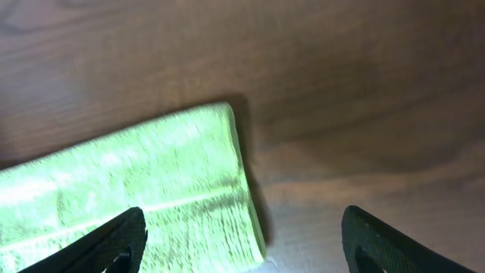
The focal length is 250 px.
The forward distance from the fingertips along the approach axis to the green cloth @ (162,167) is 0.080 meters.
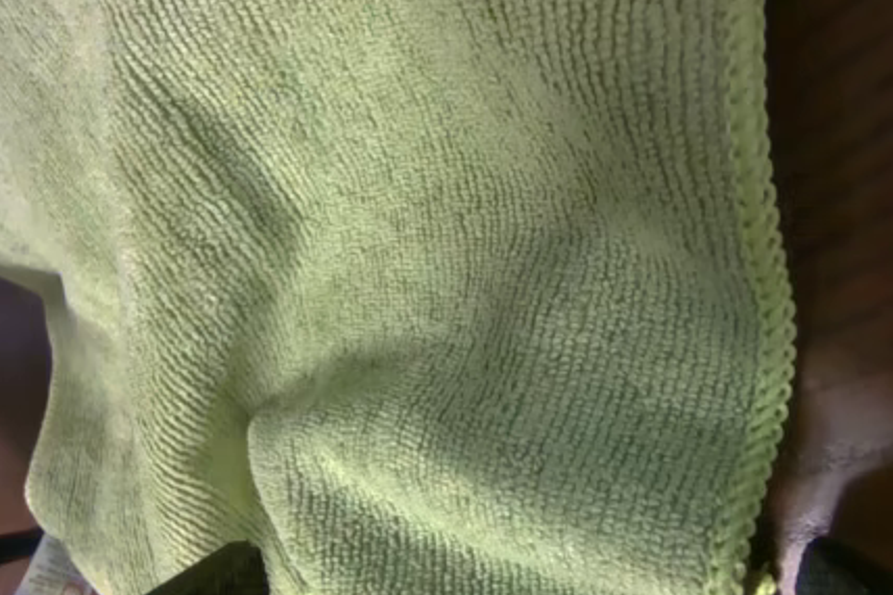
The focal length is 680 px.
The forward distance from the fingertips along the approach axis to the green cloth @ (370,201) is 0.062 meters.
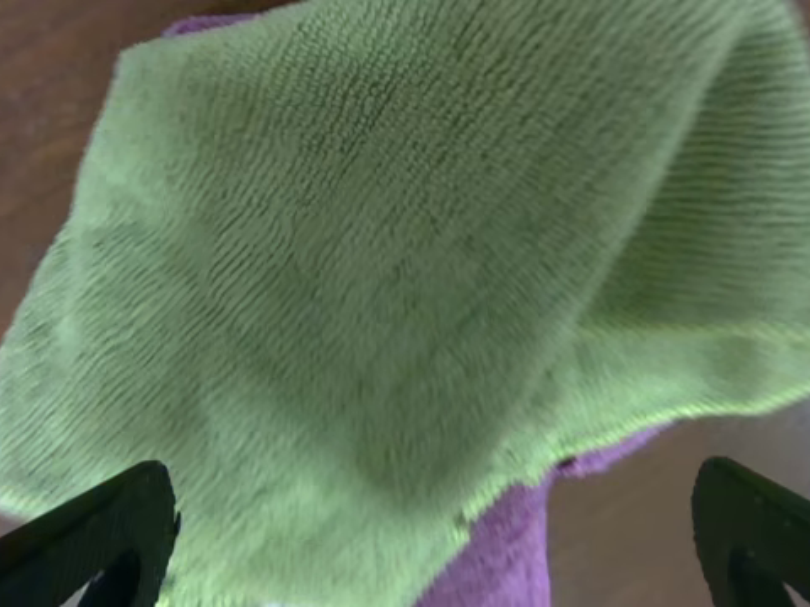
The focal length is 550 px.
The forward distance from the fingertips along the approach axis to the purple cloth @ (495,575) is 0.036 meters.
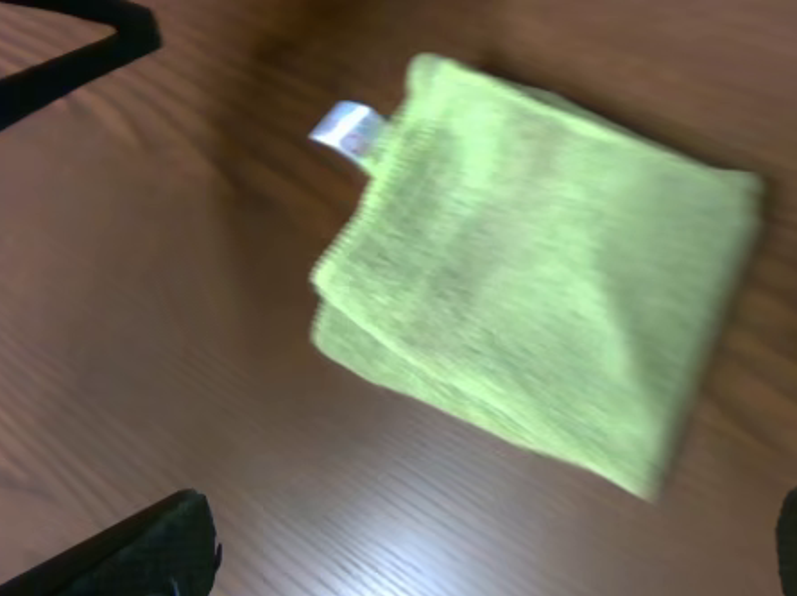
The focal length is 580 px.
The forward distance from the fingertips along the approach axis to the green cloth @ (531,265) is 0.140 meters.
